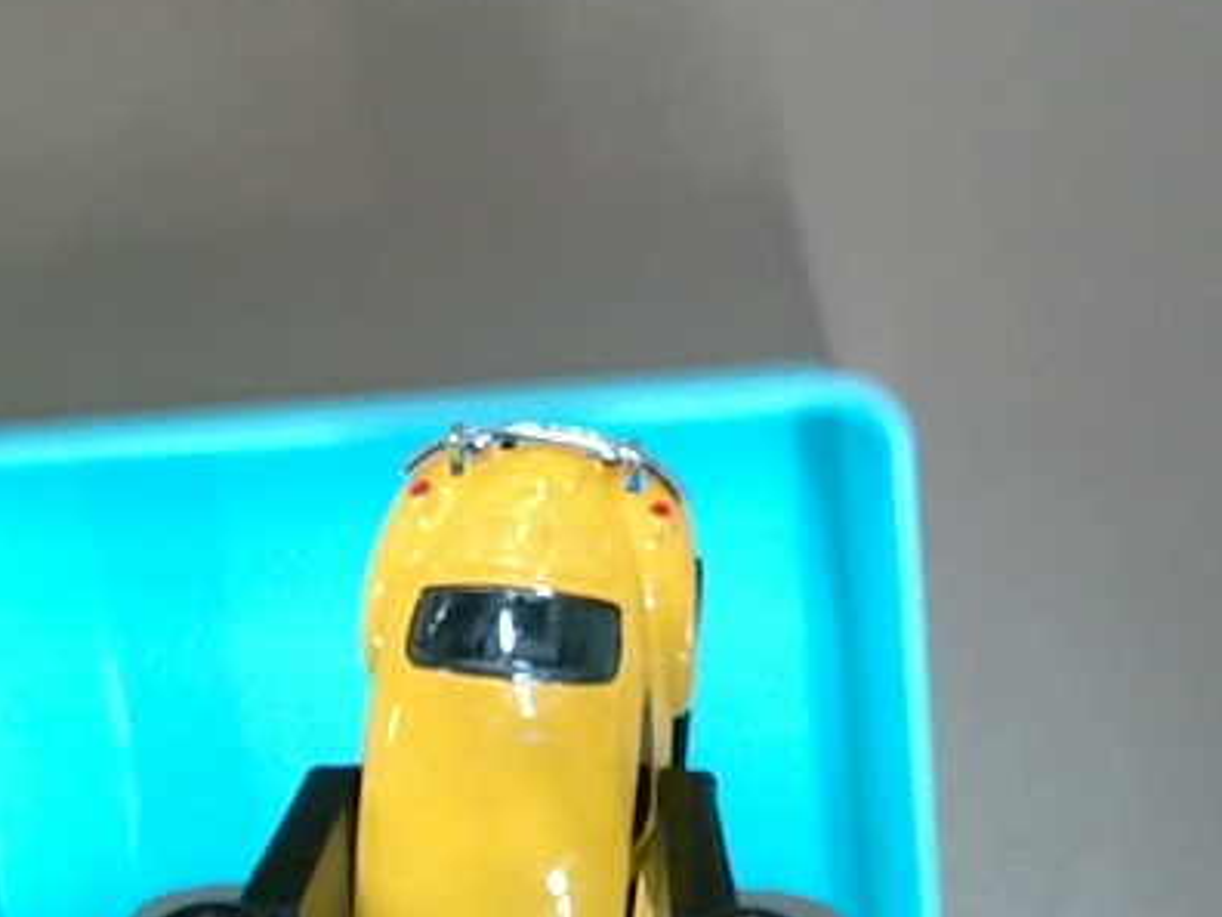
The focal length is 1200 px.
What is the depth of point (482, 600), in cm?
14.6
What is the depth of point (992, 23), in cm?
30.9
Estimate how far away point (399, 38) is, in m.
0.329
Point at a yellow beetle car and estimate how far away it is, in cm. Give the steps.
Location: (535, 557)
Edges: (363, 776), (652, 796)
Size in pixels = sqrt((652 - 363)^2 + (796 - 776)^2) = 290 px
Real size: about 3.6 cm
Distance from the camera = focal length * real size / size in pixels = 1200 * 3.6 / 290 = 14.9 cm
